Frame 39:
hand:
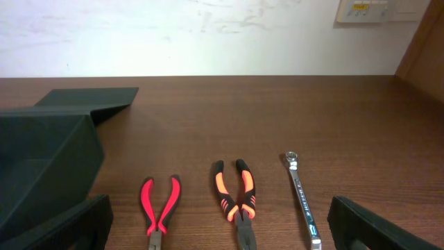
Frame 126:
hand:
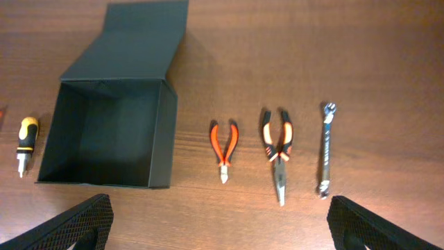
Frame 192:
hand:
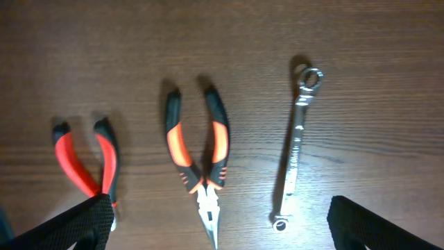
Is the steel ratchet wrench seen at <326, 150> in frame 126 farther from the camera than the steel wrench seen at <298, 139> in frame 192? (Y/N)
Y.
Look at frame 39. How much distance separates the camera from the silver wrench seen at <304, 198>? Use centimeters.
28.5cm.
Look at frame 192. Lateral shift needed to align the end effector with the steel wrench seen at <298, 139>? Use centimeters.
Right 6.9cm.
